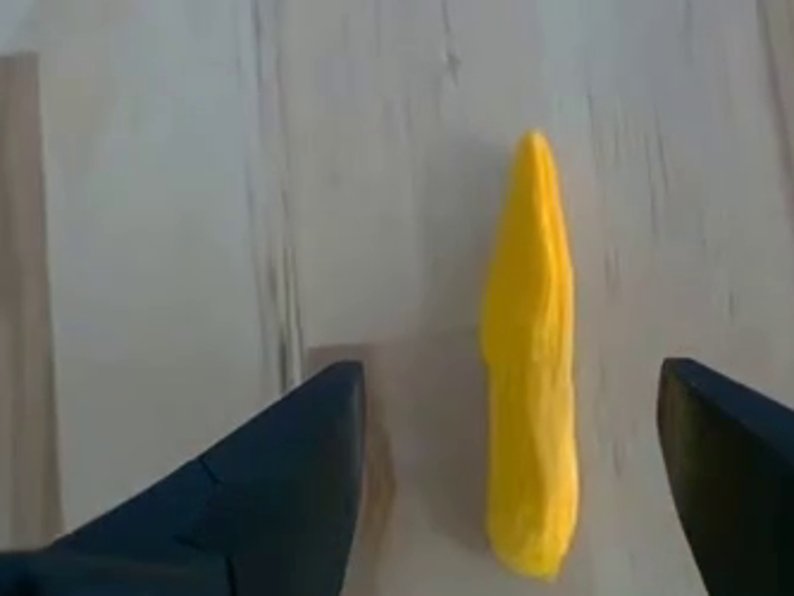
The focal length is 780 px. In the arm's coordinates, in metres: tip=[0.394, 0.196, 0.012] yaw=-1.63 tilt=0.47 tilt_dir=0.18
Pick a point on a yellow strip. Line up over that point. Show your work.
Yellow strip: at (530, 365)
Spot straight below the gripper: (519, 389)
Offset right in the image ≈ 0.002 m
Offset up in the image ≈ 0.004 m
Image right, in the arm's axes = (cos(yaw), sin(yaw)) = (cos(-1.63), sin(-1.63)) = (-0.059, -0.998)
Image up, in the arm's axes = (-sin(yaw), cos(yaw)) = (0.998, -0.059)
Move = offset right × image right + offset up × image up = 0.002 × (-0.059, -0.998) + 0.004 × (0.998, -0.059) = (0.004, -0.002) m
Target = tip + move = (0.394, 0.196) + (0.004, -0.002) = (0.398, 0.194) m
Length of the move = √(0.004² + (-0.002)²) = 0.004 m
Already lined up (within 0.02 m)? 0.004 < 0.02, so yes
